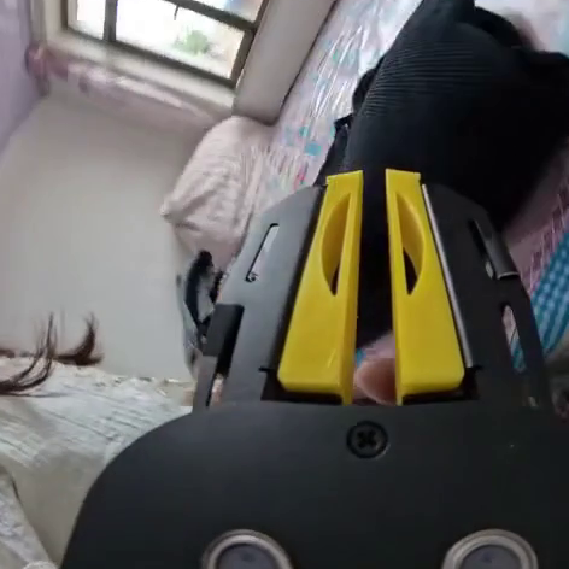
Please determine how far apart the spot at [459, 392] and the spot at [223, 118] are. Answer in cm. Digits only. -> 256.9
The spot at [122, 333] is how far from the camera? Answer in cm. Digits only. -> 224.8
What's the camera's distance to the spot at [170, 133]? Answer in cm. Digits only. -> 247.0
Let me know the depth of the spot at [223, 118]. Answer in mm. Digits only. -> 2290
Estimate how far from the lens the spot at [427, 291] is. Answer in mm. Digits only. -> 74
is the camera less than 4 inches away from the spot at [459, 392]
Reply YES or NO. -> YES
